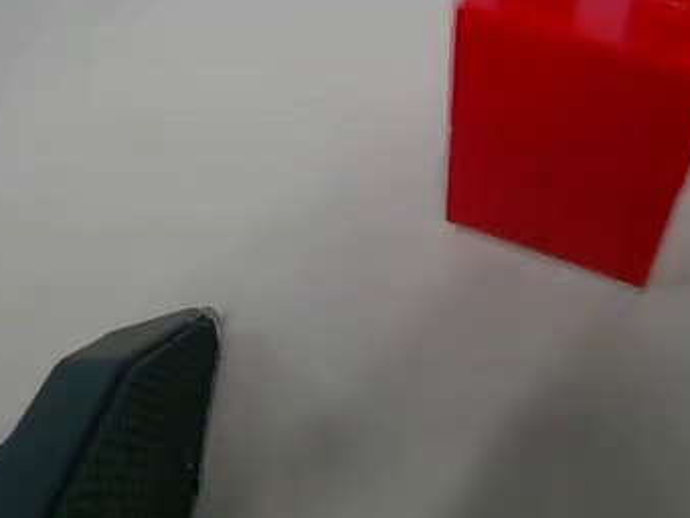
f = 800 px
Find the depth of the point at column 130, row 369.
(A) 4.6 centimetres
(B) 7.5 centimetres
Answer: (B)
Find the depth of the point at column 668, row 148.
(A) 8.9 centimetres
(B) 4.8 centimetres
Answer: (A)
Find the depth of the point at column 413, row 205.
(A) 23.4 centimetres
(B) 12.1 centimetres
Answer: (B)
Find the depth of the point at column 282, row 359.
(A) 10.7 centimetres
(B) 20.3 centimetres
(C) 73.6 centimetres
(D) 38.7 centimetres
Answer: (A)
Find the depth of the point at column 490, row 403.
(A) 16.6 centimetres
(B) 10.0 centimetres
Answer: (B)
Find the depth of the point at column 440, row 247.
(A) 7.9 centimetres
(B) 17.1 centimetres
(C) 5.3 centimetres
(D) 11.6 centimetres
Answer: (D)
